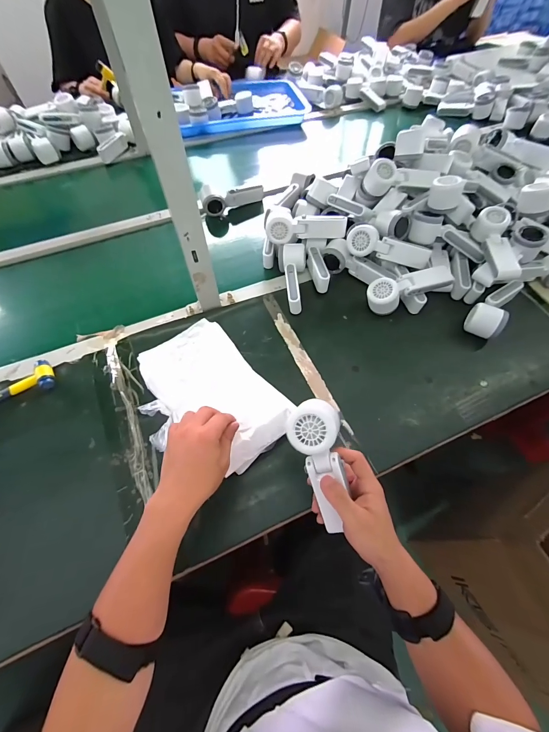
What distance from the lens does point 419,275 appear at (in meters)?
0.602

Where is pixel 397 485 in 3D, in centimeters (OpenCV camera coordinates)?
(45.4, 44.4, 115.1)

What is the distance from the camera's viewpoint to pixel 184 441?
363 mm

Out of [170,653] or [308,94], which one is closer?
[170,653]

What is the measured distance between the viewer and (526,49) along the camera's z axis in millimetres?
1215

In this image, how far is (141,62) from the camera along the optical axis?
0.311 m

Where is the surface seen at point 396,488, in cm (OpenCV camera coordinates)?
(45.1, 45.2, 115.0)

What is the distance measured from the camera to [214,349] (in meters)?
0.524

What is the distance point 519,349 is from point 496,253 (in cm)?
19.1

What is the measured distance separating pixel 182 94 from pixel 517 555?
61.07 inches

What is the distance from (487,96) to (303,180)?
0.813 meters

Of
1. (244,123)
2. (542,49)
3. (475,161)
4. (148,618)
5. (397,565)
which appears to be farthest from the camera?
(542,49)

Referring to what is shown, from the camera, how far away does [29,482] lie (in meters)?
0.480

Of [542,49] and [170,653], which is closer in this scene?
[170,653]

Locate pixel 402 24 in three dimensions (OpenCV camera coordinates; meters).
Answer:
(0.553, -1.473, 1.339)

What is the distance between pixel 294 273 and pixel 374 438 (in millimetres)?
351

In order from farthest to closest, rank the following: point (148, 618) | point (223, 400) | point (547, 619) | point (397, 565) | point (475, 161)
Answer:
1. point (475, 161)
2. point (547, 619)
3. point (223, 400)
4. point (397, 565)
5. point (148, 618)

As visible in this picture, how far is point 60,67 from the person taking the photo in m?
1.139

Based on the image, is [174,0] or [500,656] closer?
[500,656]

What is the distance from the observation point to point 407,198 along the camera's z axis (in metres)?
0.684

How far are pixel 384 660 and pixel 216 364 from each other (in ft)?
1.738

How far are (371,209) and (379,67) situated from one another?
88.5cm

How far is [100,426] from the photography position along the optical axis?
1.710 ft
